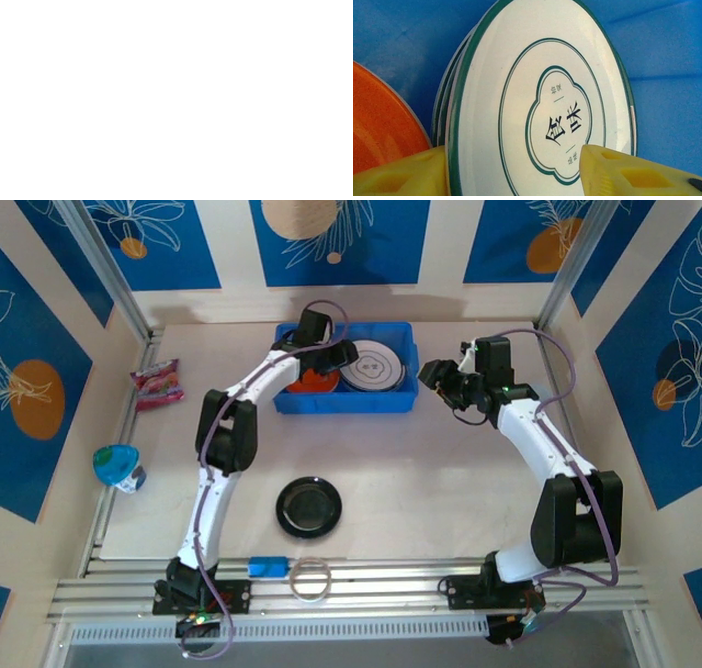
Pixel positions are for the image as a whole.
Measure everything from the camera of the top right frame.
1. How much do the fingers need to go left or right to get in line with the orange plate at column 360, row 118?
left by 6.2 centimeters
